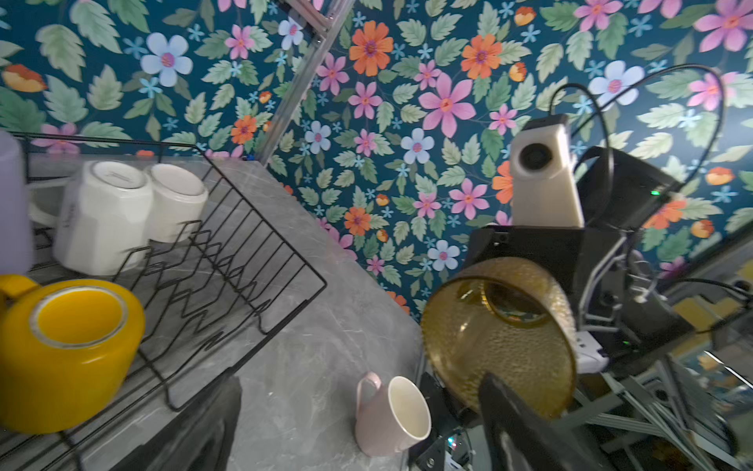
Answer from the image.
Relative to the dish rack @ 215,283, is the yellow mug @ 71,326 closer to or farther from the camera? closer
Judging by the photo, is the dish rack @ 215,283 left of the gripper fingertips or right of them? left
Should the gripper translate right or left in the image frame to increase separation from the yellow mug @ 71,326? right
